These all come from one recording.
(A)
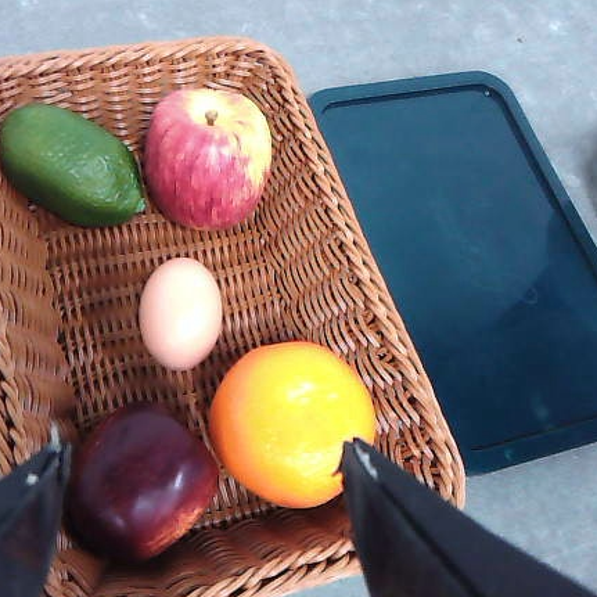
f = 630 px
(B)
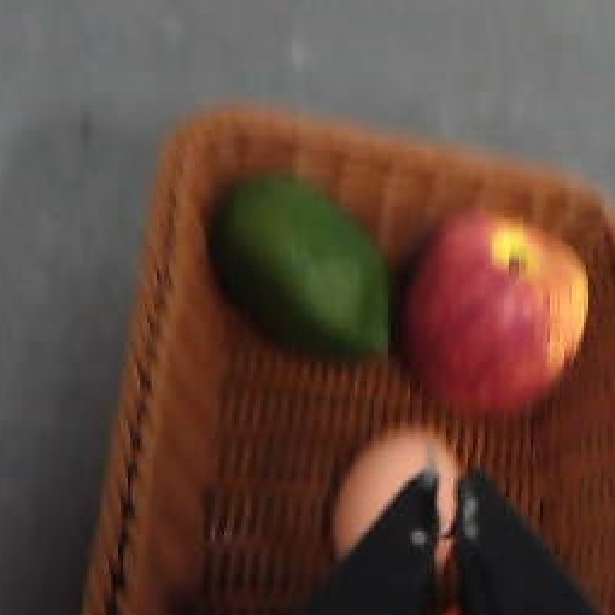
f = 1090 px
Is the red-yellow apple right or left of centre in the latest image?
right

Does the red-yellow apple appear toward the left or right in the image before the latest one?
left

